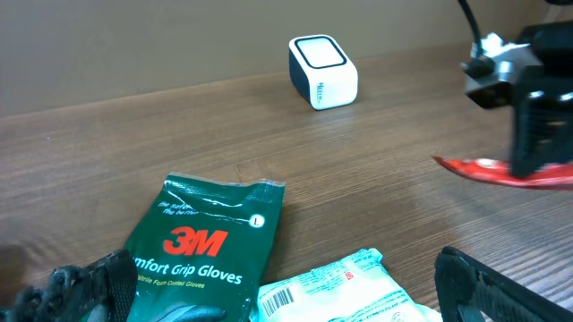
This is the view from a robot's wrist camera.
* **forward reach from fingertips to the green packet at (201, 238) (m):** 0.135
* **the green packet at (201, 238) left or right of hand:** left
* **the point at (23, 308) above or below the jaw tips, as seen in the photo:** below
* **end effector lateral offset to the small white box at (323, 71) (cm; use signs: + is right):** 5.7
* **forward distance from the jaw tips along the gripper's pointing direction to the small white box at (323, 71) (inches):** 16.0
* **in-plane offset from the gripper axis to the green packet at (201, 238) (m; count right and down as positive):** [-0.077, 0.107]
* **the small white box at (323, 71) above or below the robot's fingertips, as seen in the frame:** above
